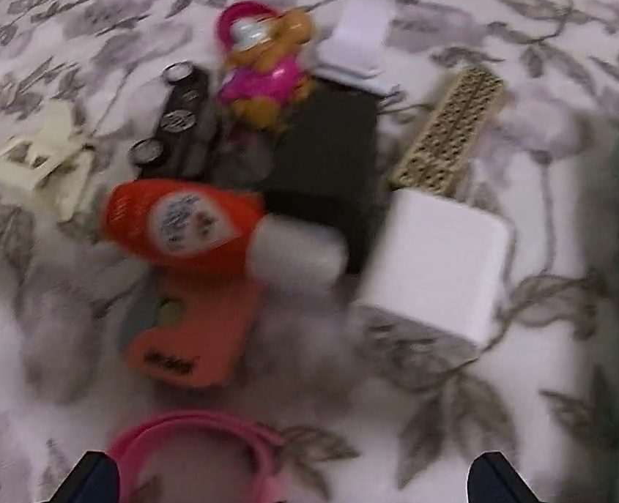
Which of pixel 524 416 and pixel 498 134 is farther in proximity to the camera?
pixel 498 134

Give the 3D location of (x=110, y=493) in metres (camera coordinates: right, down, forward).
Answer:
(-0.049, 0.057, 0.090)

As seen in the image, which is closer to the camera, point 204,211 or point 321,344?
point 204,211

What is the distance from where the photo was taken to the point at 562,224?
0.16m

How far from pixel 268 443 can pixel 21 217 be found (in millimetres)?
163

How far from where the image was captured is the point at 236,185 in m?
0.18

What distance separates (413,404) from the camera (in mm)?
134

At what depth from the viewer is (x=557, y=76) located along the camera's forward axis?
196mm

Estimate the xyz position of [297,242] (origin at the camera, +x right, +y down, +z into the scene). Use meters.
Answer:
(-0.003, -0.002, 0.123)

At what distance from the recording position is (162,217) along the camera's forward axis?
12.8 cm

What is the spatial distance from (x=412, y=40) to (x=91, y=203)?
176 millimetres

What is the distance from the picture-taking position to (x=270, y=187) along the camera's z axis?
12.7cm

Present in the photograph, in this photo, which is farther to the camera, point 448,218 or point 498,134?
point 498,134

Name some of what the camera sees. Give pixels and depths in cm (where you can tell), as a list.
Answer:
- pink watch band (194,488)
- perforated beige block (454,129): 16.6 cm
- pink-and-brown figurine (267,64): 16.6 cm
- orange bottle (183,225): 12.6 cm
- black toy car (183,122): 16.2 cm
- black box (330,159): 13.2 cm

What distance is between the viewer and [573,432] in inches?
4.84

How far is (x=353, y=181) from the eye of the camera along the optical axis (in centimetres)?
12.7

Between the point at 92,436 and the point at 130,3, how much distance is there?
27.9 centimetres

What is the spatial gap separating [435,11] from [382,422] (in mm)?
219
